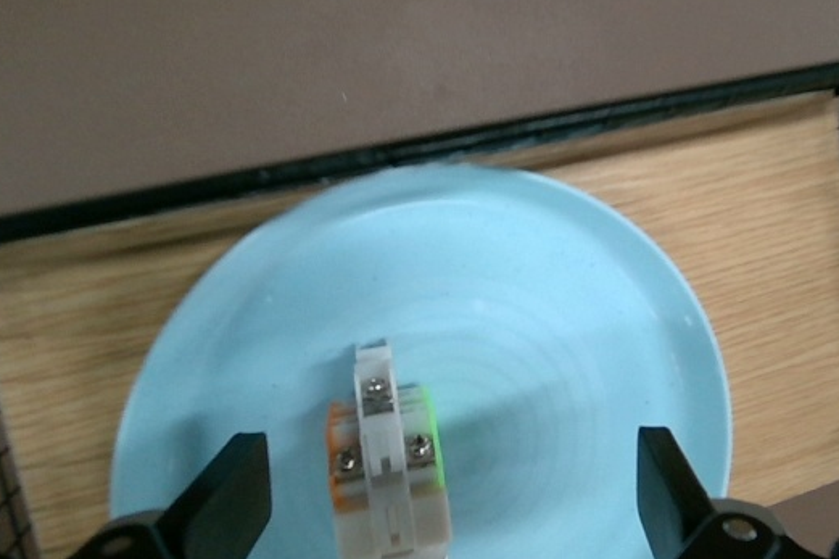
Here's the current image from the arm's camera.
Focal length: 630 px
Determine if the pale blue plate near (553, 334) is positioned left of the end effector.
no

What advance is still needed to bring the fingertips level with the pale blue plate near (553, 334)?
0.048 metres

